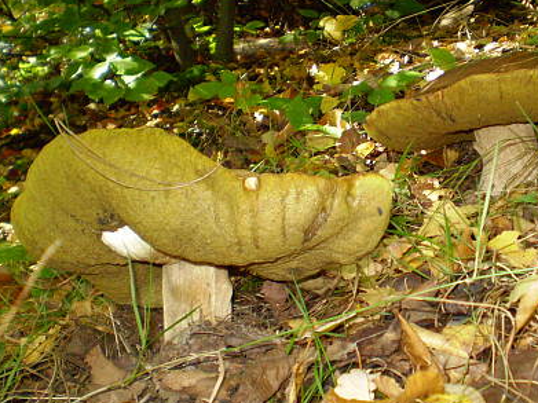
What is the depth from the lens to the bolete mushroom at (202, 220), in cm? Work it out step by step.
Edges: (26, 177), (376, 247)
Physical size across the line of sight ≈ 20.7 cm
Apparent size = √((376 − 26)² + (247 − 177)²) = 357 px
Focal length ≈ 690 px
Depth = focal length × physical size ÷ apparent size = 690 × 20.7 ÷ 357 = 40.0 cm
